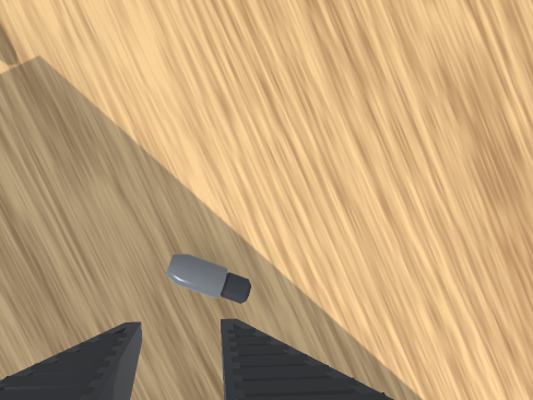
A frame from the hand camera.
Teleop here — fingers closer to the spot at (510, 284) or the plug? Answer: The plug
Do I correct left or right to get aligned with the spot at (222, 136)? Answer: Right
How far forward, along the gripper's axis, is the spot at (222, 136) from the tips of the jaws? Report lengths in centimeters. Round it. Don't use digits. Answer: Nine centimetres
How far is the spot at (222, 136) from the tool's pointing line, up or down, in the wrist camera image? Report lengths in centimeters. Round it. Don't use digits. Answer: Five centimetres up
